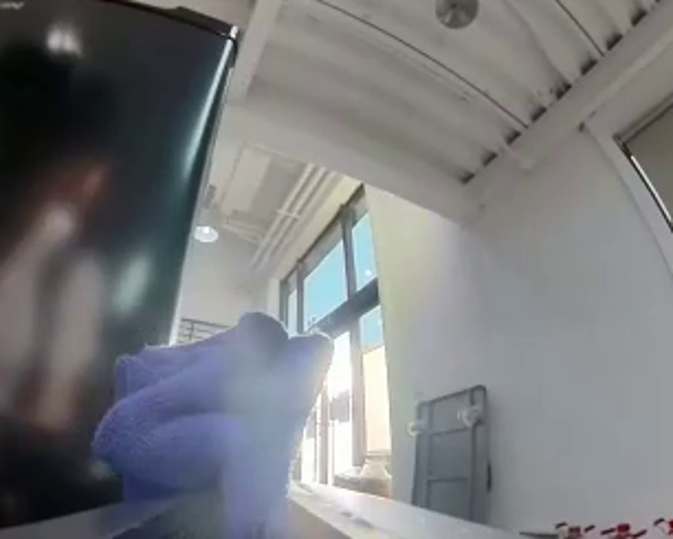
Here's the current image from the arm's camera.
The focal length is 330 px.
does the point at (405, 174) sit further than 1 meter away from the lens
yes
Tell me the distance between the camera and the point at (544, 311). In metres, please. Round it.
about 2.0 meters
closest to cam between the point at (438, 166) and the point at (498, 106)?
the point at (498, 106)
